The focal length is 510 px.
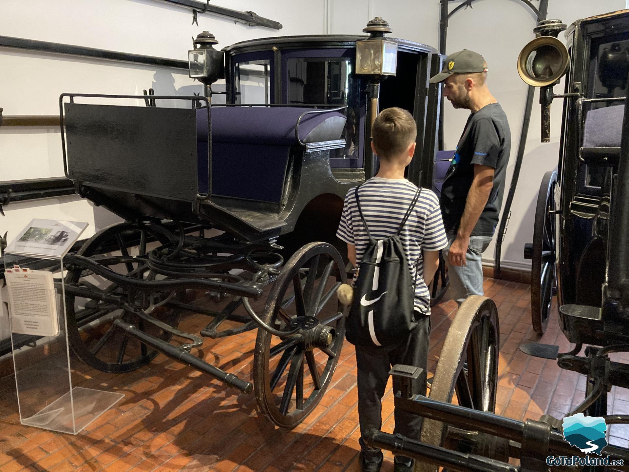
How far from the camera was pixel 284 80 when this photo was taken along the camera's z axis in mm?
3500

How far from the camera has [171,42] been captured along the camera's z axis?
412cm

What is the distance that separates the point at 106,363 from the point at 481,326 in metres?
2.15

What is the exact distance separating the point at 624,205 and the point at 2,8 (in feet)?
11.0

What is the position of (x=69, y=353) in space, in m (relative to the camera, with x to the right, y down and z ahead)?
(-1.58, 0.76, 3.27)

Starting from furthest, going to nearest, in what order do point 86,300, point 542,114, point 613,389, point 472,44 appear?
point 472,44 > point 86,300 > point 613,389 > point 542,114

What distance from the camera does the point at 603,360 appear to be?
1.70 metres

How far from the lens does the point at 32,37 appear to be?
3.13m

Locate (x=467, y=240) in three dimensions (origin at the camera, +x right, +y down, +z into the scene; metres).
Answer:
(0.81, 0.02, 2.68)

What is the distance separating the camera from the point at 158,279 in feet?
12.9

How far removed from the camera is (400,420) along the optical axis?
1.96m

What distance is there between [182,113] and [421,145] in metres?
2.06

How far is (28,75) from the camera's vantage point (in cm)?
312

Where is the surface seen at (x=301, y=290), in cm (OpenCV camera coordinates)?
(-7, 29, 265)

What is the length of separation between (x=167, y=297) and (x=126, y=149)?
3.19 ft

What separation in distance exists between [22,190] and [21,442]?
1482 millimetres

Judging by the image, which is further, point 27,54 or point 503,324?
point 503,324

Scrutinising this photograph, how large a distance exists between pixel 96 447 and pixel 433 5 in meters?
4.86

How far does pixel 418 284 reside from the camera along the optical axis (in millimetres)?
1987

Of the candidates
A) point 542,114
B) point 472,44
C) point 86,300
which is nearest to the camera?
point 542,114

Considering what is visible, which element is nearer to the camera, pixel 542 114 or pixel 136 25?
pixel 542 114

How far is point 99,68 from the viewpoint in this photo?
140 inches

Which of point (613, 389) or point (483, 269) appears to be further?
point (483, 269)
